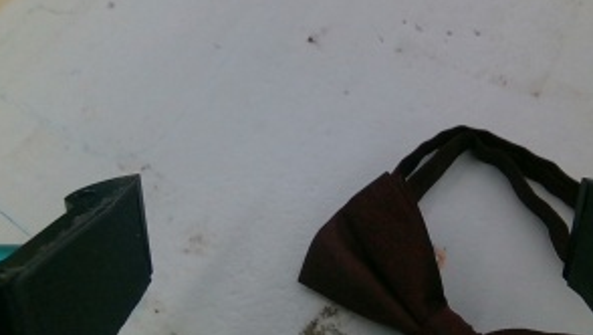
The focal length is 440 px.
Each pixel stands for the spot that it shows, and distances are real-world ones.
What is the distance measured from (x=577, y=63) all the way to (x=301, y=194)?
0.146 metres

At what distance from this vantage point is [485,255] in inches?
6.81

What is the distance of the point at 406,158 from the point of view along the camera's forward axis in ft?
0.618

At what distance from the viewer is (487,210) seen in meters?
0.181

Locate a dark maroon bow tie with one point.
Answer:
[410, 281]

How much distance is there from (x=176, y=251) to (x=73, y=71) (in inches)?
6.06

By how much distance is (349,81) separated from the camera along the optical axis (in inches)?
9.02

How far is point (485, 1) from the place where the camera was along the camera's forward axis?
23.3cm

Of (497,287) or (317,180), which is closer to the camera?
(497,287)

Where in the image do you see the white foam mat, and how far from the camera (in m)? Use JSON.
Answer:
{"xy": [289, 59], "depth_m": 0.246}

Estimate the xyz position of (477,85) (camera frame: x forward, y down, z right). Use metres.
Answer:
(0.210, -0.040, 0.088)

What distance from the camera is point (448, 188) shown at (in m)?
0.189

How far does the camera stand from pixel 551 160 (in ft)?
0.602

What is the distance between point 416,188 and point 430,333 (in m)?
0.064

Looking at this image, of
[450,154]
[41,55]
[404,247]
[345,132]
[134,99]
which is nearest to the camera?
[404,247]

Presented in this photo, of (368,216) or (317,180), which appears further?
(317,180)

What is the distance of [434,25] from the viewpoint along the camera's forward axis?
23.4cm

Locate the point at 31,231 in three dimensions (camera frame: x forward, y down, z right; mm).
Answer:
(232, 33, -138)

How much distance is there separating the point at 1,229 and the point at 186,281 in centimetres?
11.6
